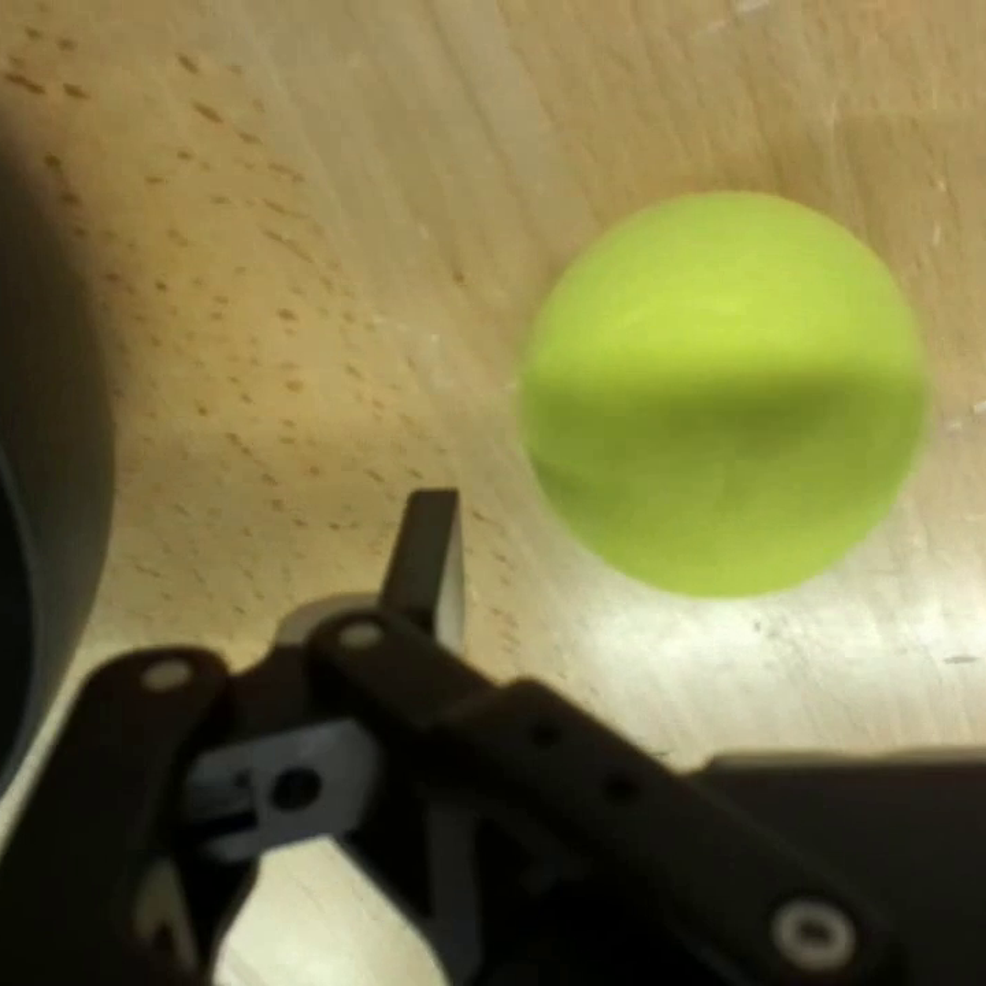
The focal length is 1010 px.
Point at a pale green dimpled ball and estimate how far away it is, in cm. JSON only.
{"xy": [725, 385], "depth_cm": 13.1}
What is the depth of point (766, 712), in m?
0.219
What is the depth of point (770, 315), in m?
0.130
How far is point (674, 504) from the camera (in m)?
0.139
